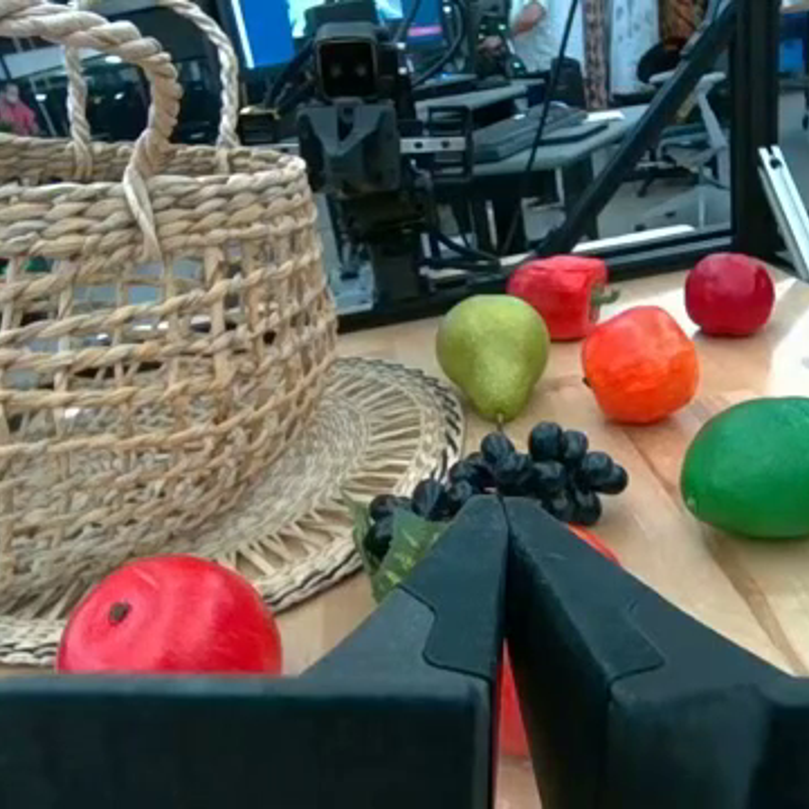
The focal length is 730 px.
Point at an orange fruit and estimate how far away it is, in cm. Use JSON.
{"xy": [637, 356], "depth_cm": 43.2}
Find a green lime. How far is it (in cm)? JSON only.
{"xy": [780, 452], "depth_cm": 31.3}
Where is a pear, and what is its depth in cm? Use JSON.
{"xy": [493, 338], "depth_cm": 49.6}
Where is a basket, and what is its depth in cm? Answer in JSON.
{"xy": [57, 349], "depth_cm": 32.8}
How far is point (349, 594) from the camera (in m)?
0.36
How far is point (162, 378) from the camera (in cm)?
34.3
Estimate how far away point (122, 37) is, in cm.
25.4
